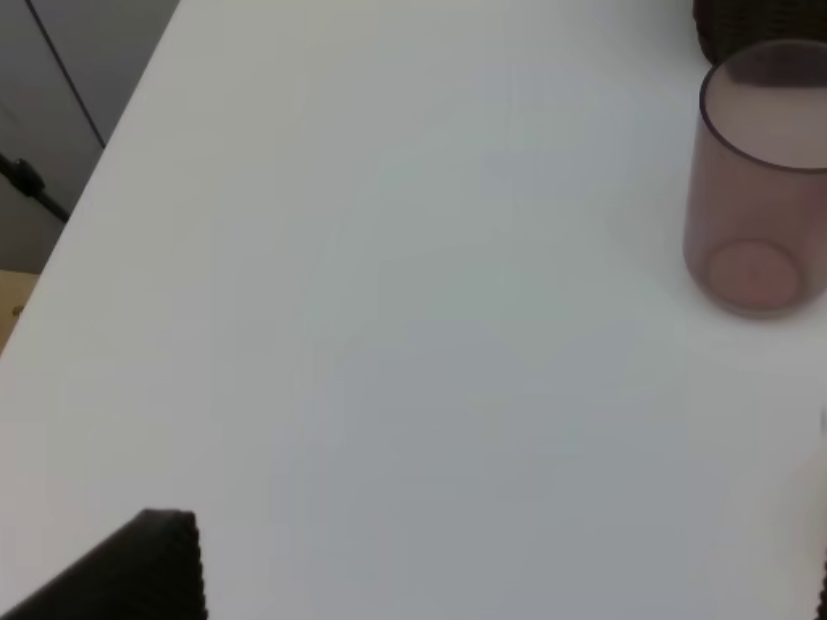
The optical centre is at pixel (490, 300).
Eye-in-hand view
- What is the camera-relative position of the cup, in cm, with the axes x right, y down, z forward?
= (10.2, -4.4, 33.7)
